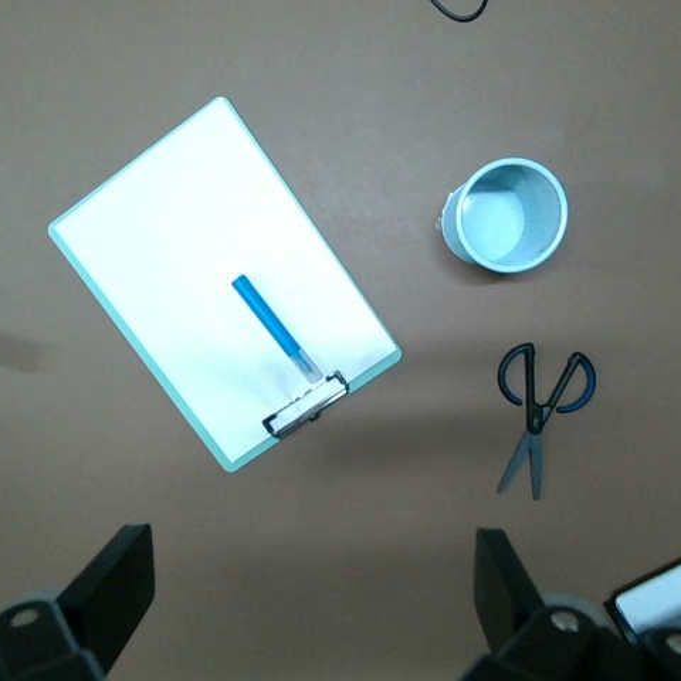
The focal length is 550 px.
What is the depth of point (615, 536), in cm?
57.4
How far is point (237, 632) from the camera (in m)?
0.599
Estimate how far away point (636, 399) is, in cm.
55.5
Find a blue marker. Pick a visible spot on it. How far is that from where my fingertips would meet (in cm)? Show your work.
Where the fingertips would meet: at (319, 542), depth ≈ 16.4 cm
Blue marker: at (246, 290), depth ≈ 53.1 cm
Ahead = object depth − fingertip depth = 53.1 − 16.4 = 36.7 cm
Right of the fingertips ≈ -9.5 cm
Down from the fingertips ≈ -11.1 cm
Distance = √(ahead² + right² + down²) = √(36.7² + (-9.5)² + (-11.1)²) = 39.5 cm
